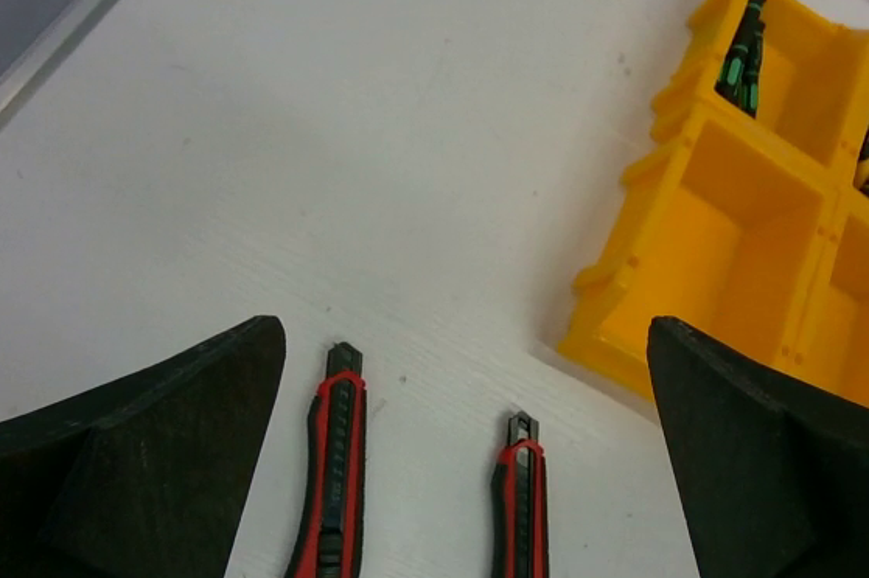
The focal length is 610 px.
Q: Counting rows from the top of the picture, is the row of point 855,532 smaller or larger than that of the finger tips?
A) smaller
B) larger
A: B
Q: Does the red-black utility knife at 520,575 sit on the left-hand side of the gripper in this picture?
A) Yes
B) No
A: B
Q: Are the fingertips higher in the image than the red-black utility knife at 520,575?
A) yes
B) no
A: A
